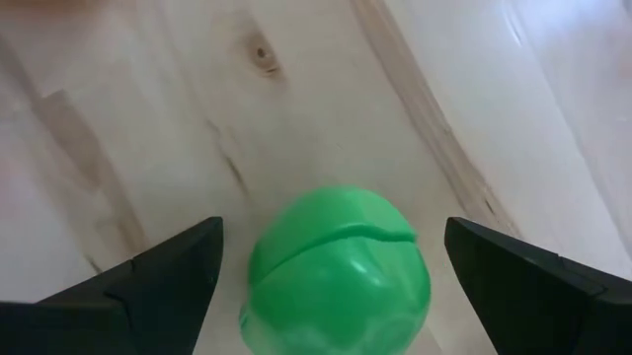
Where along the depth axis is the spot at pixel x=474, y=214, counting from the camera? Approx. 0.121 meters
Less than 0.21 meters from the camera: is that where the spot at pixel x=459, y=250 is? Yes
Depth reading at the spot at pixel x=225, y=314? Approx. 0.109 meters
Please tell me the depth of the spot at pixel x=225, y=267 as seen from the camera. Approx. 0.108 meters
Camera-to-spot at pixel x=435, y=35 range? Approx. 0.114 meters
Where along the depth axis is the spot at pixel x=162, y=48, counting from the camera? Approx. 0.101 meters
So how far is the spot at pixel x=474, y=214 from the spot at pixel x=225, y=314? Approx. 0.097 meters
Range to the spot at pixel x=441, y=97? Approx. 0.116 meters
